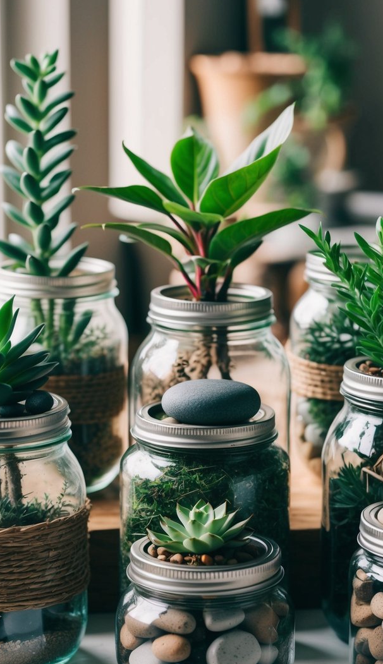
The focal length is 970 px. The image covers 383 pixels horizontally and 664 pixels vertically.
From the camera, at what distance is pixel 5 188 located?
1448mm

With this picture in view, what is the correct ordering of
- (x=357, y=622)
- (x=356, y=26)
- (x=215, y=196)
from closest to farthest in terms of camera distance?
1. (x=357, y=622)
2. (x=215, y=196)
3. (x=356, y=26)

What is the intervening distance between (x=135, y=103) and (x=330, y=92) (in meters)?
0.86

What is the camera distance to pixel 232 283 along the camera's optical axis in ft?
2.87

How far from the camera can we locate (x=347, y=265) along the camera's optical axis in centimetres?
72

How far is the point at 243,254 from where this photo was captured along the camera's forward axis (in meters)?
0.84

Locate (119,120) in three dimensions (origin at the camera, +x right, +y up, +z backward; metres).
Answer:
(-0.15, 0.43, -1.98)

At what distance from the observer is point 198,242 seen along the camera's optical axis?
2.71 feet

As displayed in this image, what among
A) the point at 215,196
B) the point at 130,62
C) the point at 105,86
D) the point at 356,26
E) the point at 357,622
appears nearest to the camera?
the point at 357,622

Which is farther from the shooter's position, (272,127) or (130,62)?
(130,62)

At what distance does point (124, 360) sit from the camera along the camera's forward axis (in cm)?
95

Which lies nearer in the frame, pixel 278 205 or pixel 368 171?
pixel 278 205

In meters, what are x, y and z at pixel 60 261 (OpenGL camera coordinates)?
(-0.14, 0.07, -1.01)

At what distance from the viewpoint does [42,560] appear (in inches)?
27.5

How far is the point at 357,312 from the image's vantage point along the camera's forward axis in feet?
2.38

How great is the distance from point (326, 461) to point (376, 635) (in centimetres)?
16

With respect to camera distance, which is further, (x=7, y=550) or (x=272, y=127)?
(x=272, y=127)

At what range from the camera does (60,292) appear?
872mm

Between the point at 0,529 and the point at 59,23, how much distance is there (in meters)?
1.02

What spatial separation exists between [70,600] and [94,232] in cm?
105

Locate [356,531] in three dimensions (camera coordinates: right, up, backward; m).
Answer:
(0.13, -0.15, -0.76)

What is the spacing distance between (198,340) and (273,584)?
0.23 m

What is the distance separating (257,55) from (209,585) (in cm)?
217
